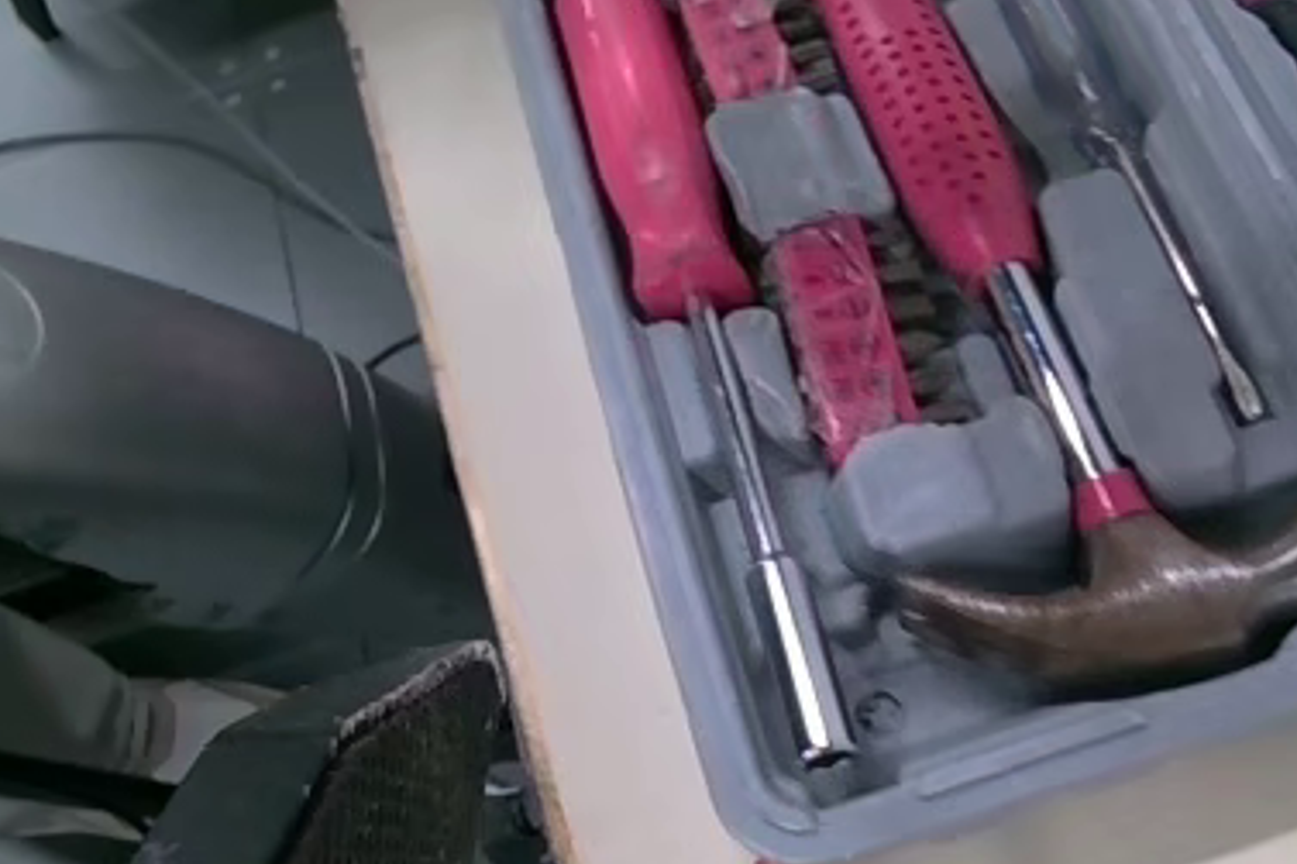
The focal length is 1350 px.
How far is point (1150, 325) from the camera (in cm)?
22.9
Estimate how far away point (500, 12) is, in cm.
27.6
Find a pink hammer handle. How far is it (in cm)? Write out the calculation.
Location: (627, 74)
Opposite edges: (597, 156), (699, 124)
Apparent span = sqrt((699 - 597)^2 + (156 - 124)^2) = 107 px
Real span ≈ 2.0 cm
Distance = focal length * real span / apparent span = 1350 * 2.0 / 107 = 25.2 cm
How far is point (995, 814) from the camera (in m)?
0.194
